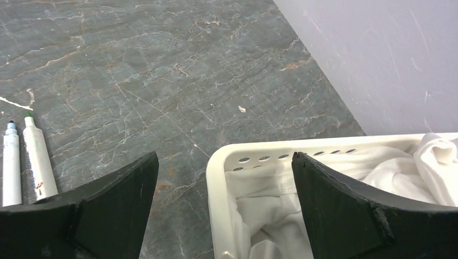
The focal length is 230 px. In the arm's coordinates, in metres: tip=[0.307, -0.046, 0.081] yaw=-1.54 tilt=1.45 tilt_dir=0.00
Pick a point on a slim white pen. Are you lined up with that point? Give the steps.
Slim white pen: pixel (34, 138)
Where the gripper would land, going straight down: (207, 191)
Offset right in the picture ≈ -0.144 m
Offset up in the picture ≈ 0.028 m
Picture right, in the arm's axes = (cos(yaw), sin(yaw)) = (cos(-1.54), sin(-1.54)) = (0.031, -1.000)
Picture up, in the arm's axes = (-sin(yaw), cos(yaw)) = (1.000, 0.031)
Move = offset right × picture right + offset up × picture up = -0.144 × (0.031, -1.000) + 0.028 × (1.000, 0.031) = (0.024, 0.145) m
New position = tip + move = (0.307, -0.046) + (0.024, 0.145) = (0.331, 0.099) m
Length of the move = √(0.024² + 0.145²) = 0.147 m
Lined up (within 0.02 m)? 0.147 ≥ 0.02, so no
